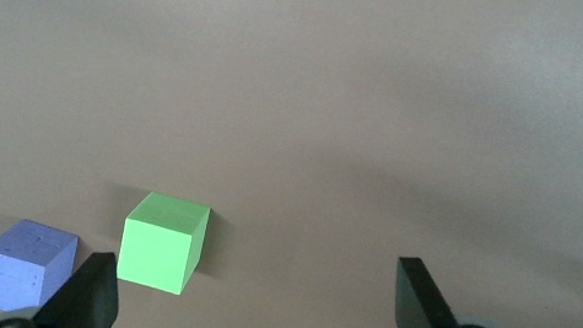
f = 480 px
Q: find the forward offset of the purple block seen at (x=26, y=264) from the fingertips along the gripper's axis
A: 257 mm
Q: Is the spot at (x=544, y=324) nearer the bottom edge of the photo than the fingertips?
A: Yes
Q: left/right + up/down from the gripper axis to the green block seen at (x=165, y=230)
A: Left by 95 mm, down by 70 mm
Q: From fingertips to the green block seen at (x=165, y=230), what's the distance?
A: 266 mm
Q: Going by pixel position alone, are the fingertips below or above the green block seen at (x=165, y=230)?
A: Below
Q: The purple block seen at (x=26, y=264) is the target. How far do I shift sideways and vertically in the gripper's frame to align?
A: Left by 228 mm, down by 110 mm
